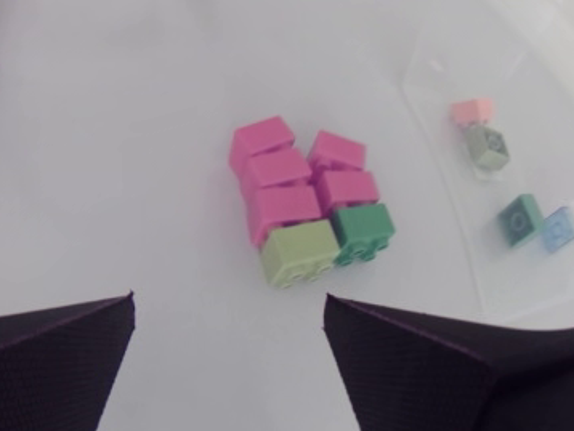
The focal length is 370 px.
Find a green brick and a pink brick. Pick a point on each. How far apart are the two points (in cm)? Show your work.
Green brick: pixel (364, 228), depth ≈ 18.5 cm
Pink brick: pixel (282, 205), depth ≈ 18.5 cm
Offset in the image plane ≈ 4.6 cm
Depth offset = 18.5 - 18.5 = 0.0 cm
Distance = sqrt(offset in the image plane^2 + depth offset^2) = sqrt(4.6^2 + 0.0^2) = 4.6 cm
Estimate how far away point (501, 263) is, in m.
0.223
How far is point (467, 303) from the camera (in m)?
0.203
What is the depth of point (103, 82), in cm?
25.7
